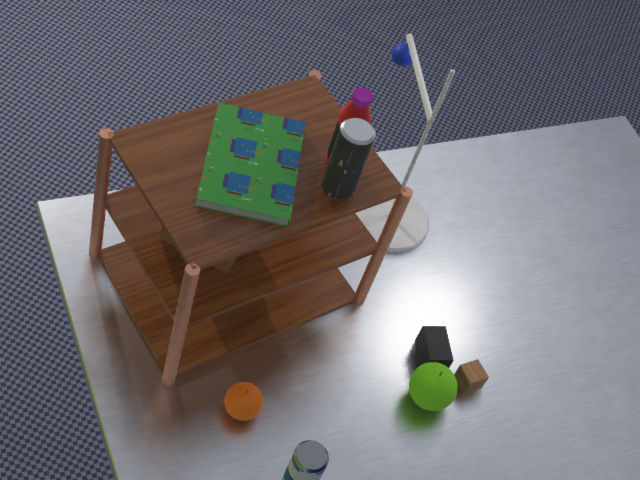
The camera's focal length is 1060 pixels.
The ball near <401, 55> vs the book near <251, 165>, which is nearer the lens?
The book
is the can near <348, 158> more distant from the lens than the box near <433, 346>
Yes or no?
No
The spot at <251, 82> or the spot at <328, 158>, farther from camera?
The spot at <251, 82>
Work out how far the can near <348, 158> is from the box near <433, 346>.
0.43 metres
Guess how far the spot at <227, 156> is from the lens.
1.62 metres
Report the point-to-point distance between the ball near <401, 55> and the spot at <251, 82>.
1.25 metres
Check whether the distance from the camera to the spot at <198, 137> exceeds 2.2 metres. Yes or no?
No
